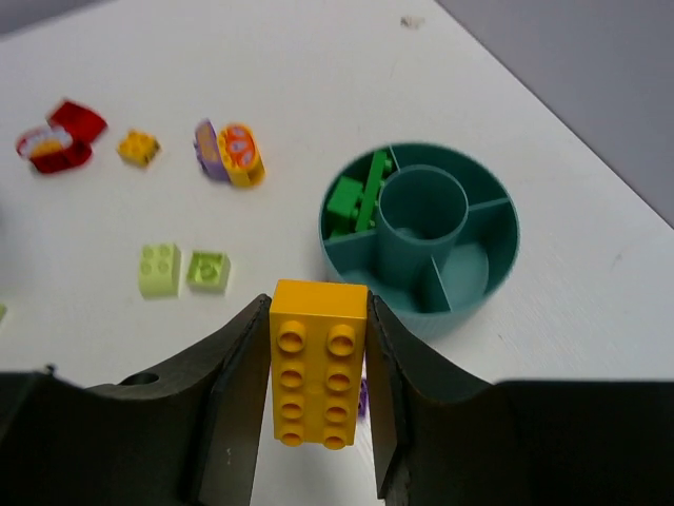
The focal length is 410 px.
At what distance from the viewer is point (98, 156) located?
0.463 metres

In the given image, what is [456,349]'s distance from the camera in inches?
14.16

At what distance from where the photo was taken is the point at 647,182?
405 mm

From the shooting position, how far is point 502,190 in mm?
316

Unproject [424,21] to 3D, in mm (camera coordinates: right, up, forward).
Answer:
(115, 312, 538)

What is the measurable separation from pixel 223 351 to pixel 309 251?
31.3 cm

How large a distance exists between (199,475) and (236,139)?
1.312ft

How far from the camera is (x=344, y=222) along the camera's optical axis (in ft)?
1.056

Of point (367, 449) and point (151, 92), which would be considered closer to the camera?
point (367, 449)

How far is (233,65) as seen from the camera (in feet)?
1.693

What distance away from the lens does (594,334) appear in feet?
1.185

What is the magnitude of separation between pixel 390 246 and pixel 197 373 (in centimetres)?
23.1

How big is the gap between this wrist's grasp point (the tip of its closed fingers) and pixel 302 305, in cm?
1.5

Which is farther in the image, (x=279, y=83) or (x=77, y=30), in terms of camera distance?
(x=77, y=30)

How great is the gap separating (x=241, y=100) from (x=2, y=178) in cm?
28.0

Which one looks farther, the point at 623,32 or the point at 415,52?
the point at 415,52

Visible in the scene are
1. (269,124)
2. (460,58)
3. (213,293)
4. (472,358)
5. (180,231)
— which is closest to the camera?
(472,358)

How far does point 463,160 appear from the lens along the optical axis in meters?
0.333

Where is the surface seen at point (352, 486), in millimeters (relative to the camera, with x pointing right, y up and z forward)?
(12, -177, 319)

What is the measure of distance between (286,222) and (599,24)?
34.6 cm

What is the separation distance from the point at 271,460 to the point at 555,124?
45.1cm

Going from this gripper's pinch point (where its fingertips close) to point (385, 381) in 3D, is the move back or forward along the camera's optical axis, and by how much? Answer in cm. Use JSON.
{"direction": "back", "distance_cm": 6.5}

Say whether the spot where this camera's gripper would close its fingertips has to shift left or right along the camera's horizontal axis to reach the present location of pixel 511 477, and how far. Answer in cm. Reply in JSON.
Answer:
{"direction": "right", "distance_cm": 2.1}

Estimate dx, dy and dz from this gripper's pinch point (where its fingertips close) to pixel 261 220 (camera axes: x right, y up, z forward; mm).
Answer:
(-71, 56, 272)

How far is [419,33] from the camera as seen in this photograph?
0.529 metres

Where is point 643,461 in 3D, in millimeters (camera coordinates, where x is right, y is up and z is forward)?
(23, -15, 30)

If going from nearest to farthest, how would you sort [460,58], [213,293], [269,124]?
1. [213,293]
2. [269,124]
3. [460,58]
